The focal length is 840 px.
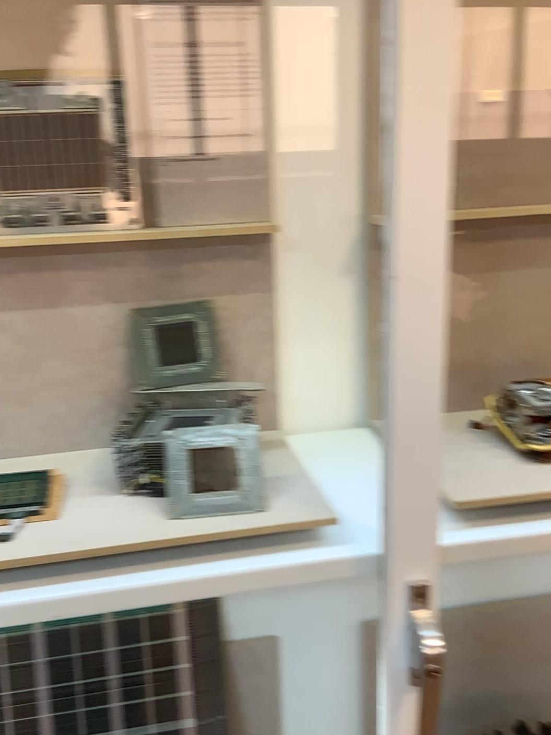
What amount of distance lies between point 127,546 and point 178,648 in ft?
1.46

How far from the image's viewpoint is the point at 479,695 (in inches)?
55.9

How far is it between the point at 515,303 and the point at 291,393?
345mm

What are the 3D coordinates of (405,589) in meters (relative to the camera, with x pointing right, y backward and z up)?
(0.13, -0.85, -0.23)

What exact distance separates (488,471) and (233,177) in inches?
17.8

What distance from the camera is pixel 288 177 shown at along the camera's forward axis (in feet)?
3.66

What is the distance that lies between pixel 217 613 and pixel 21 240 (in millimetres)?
683

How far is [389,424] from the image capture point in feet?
2.62

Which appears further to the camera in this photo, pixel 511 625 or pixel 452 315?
pixel 511 625

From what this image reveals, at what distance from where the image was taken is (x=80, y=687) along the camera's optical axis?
121cm

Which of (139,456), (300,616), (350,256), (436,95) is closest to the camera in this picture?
(436,95)

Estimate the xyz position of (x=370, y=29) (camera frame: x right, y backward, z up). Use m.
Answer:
(0.12, -1.05, 0.43)

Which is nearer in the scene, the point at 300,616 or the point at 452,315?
the point at 452,315

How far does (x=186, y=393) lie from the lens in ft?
3.50

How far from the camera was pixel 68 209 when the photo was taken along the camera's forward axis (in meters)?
0.90

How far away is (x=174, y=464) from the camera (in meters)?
0.93

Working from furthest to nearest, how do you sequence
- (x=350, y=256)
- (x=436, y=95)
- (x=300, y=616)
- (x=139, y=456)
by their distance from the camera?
1. (x=300, y=616)
2. (x=350, y=256)
3. (x=139, y=456)
4. (x=436, y=95)

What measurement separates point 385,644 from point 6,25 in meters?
0.83

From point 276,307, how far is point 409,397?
1.32 feet

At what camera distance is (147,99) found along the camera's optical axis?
1.03 meters

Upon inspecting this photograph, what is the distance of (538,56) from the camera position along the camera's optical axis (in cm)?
112

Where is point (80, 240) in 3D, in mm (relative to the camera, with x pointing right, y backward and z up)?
(-221, -945, 144)
